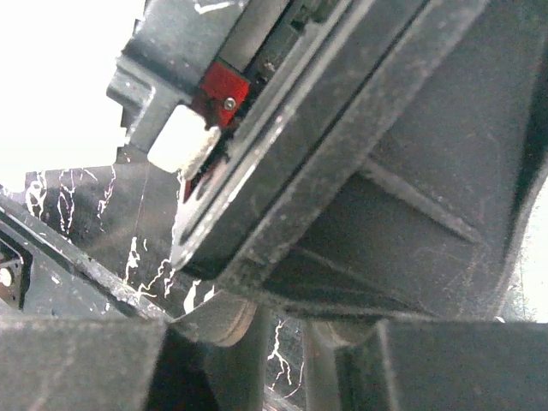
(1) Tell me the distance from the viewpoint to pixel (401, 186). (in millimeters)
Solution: 64 millimeters
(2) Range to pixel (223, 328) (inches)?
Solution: 3.1 inches
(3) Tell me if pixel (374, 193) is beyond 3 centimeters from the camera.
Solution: yes
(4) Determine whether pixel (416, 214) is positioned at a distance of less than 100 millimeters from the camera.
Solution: yes
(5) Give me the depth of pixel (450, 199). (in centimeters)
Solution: 6.9 centimeters
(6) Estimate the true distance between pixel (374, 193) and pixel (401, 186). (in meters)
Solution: 0.005 meters
